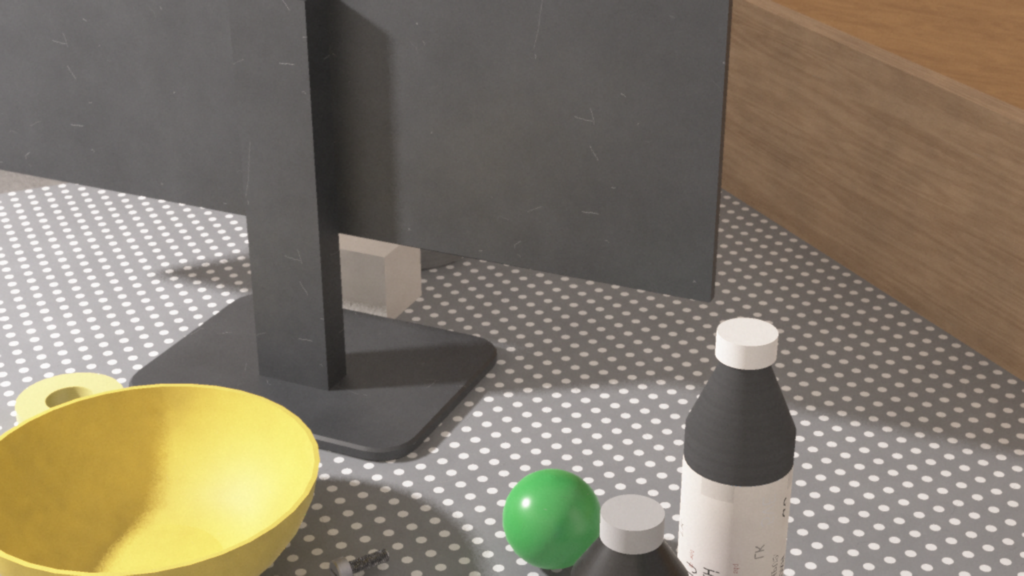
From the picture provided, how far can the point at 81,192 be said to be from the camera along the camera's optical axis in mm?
1391

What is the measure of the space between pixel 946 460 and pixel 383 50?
1.447 ft

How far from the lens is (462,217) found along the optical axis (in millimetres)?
976

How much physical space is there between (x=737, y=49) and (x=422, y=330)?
16.08 inches

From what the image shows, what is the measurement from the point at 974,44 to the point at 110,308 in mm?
3015

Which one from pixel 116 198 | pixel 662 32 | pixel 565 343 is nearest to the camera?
pixel 662 32

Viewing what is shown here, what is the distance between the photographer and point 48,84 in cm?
107.3

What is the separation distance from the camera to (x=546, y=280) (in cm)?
122.4

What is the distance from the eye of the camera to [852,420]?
102.9 cm

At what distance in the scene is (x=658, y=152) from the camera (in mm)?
901

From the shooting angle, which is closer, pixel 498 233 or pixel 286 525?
pixel 286 525

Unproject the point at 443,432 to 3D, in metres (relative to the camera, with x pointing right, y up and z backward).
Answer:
(-0.045, -0.095, -1.016)

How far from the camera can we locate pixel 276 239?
101.1cm

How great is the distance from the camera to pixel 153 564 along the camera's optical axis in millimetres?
879

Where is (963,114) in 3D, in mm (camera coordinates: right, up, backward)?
(317, 122, -1081)

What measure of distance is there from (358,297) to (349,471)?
211 mm

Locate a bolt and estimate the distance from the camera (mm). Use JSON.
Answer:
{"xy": [358, 564], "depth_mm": 869}

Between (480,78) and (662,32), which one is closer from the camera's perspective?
(662,32)

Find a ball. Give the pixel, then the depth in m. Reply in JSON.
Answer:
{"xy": [551, 518], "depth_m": 0.849}
